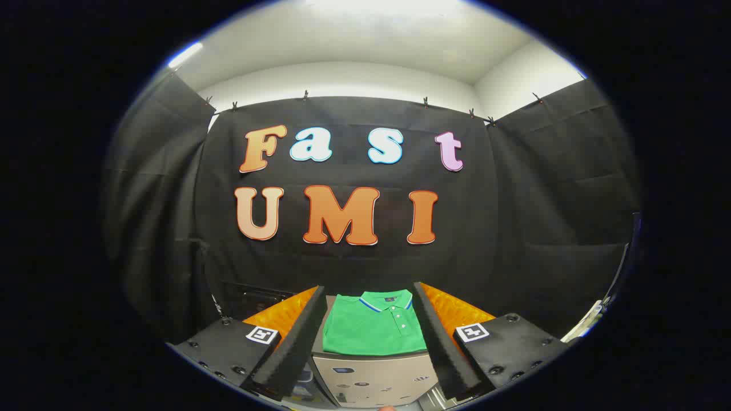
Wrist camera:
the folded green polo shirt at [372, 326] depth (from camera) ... 15 inches
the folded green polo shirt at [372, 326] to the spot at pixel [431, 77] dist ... 85 inches
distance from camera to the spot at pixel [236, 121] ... 32 inches
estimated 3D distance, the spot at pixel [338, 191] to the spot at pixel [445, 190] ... 23 inches
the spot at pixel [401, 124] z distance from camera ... 39 inches
